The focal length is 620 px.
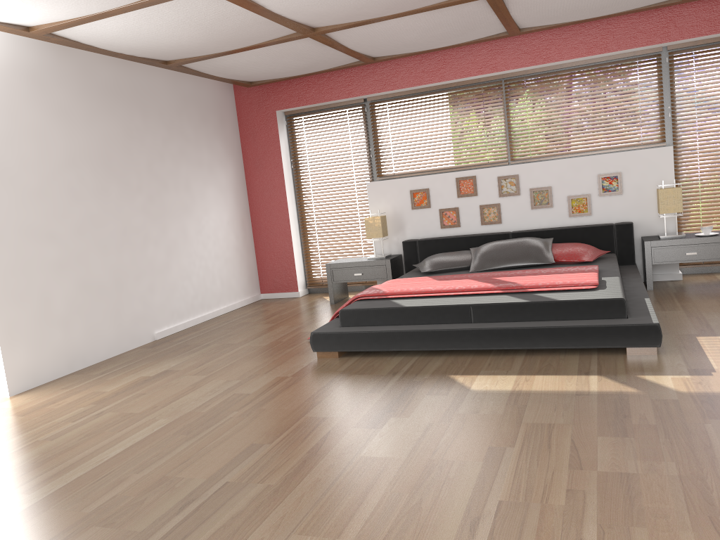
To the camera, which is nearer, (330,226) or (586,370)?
(586,370)

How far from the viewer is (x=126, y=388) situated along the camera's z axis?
4.09 m

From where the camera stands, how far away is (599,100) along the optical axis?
5899mm

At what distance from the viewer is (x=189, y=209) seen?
20.2ft

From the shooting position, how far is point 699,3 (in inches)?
211

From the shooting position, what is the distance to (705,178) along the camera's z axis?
5692 mm

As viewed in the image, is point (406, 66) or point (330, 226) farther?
point (330, 226)

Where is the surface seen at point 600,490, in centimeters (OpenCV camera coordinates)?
(82, 75, 212)

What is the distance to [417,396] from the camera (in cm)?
328

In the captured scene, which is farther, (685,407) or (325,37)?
(325,37)

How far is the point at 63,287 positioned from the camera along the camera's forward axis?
15.3 ft

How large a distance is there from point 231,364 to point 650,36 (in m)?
4.56

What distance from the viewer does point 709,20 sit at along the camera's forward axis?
5.34 m

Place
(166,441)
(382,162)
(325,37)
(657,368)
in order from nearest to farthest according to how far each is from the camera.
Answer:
(166,441), (657,368), (325,37), (382,162)

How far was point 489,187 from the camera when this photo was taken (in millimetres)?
6110

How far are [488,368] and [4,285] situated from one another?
10.6ft

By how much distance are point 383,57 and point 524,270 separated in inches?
103

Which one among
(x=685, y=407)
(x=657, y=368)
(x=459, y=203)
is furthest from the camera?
(x=459, y=203)

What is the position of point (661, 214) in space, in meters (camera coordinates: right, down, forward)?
(2.72, -0.50, 5.61)

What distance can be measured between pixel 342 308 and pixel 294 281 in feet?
8.28

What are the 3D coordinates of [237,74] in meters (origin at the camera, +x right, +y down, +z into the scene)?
(-1.16, -1.86, 5.91)

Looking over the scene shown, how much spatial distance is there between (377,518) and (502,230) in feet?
14.5

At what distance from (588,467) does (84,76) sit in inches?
184
